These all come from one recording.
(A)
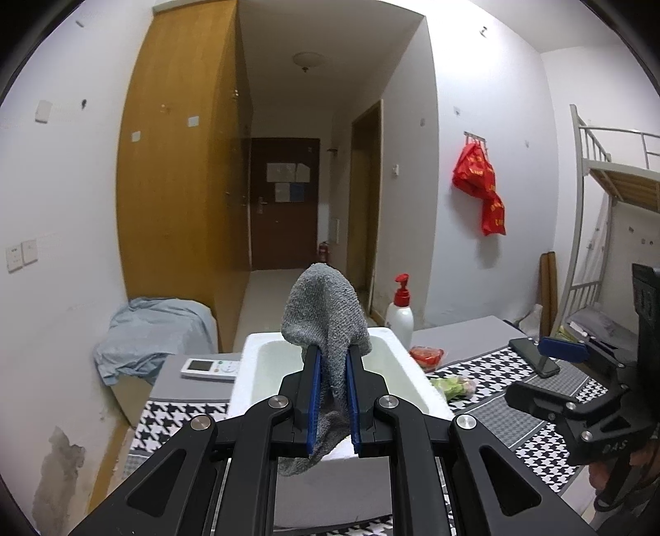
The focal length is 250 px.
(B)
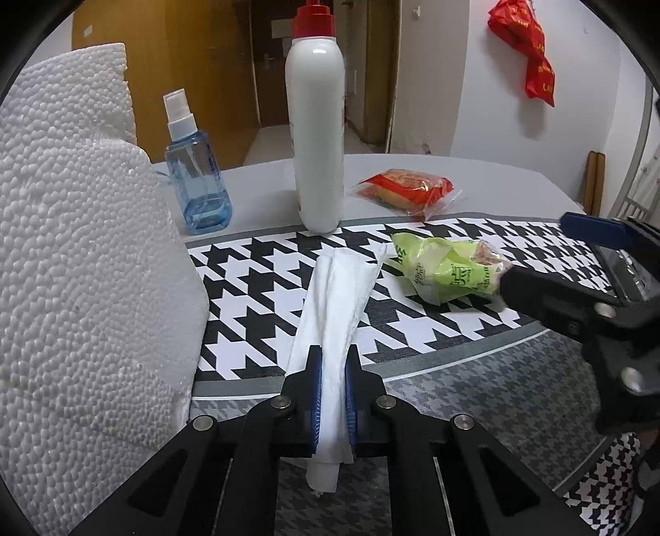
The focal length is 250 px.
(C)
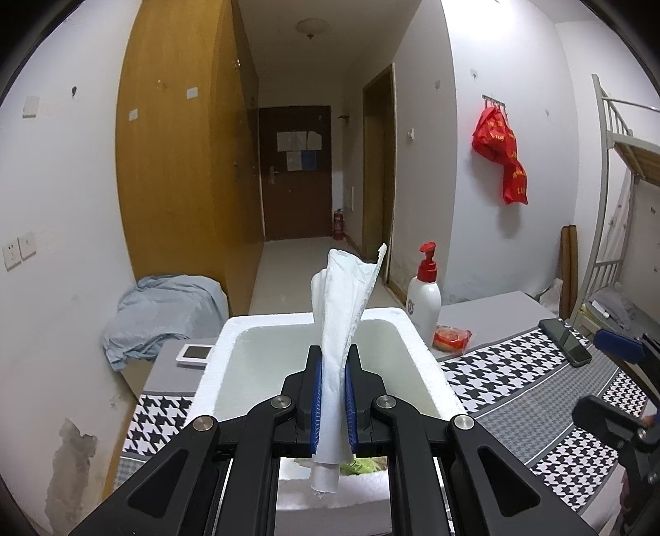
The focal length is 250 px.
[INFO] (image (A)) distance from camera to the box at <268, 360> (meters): 0.3
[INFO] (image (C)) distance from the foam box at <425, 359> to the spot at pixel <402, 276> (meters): 1.9
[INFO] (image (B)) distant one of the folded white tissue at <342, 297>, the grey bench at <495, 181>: grey bench
